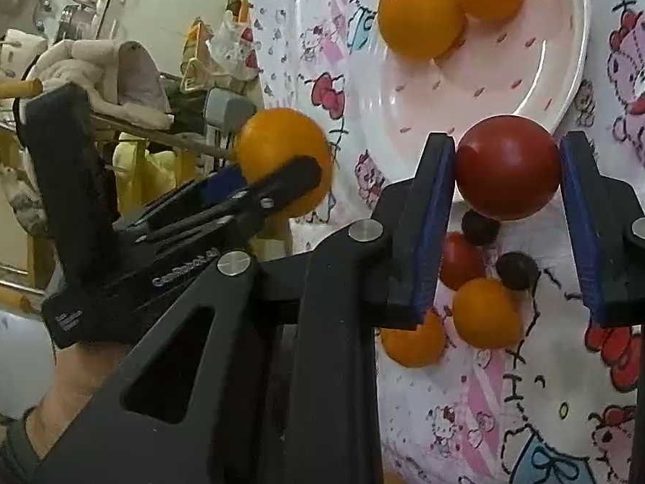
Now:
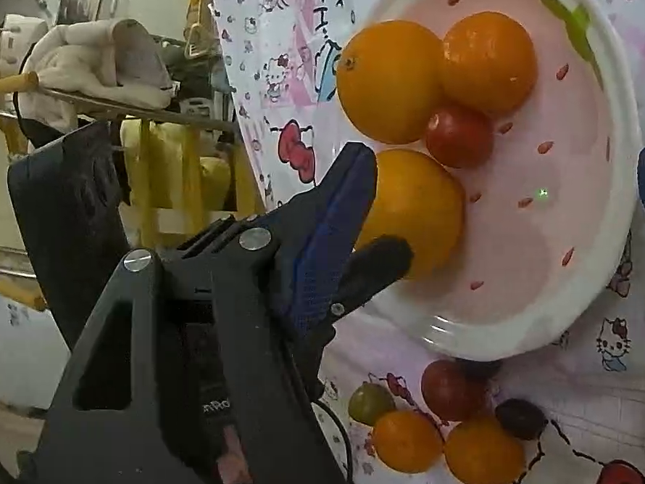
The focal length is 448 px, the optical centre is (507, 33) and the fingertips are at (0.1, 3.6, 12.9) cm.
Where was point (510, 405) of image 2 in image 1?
[507, 257]
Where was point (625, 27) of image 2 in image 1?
out of view
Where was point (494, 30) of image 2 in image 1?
out of view
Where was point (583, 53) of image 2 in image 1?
out of view
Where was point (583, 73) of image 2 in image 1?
out of view
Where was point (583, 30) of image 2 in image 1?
out of view
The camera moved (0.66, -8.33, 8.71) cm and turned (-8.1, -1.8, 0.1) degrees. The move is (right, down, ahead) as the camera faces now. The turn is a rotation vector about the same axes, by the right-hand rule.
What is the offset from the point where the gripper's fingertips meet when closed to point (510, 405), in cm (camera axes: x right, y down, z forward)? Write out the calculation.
Same point in image 1: (507, 257)
Lens distortion: too large to triangulate
Depth ≈ 15.6 cm
Right of the camera ≈ 0.2 cm
Down from the camera ≈ 17.4 cm
From the fingertips = (right, down, depth) - fingertips = (0.2, 17.4, 15.6) - (0.1, 3.6, 12.9) = (0.1, 13.8, 2.7) cm
Between the fingers? no
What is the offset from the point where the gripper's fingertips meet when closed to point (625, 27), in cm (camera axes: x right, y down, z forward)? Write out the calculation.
Same point in image 1: out of view, so can't triangulate
Depth ≈ 16.8 cm
Right of the camera ≈ 4.6 cm
Down from the camera ≈ -0.2 cm
From the fingertips = (right, down, depth) - fingertips = (4.6, -0.2, 16.8) - (0.1, 3.6, 12.9) = (4.5, -3.8, 3.9) cm
Between the fingers? no
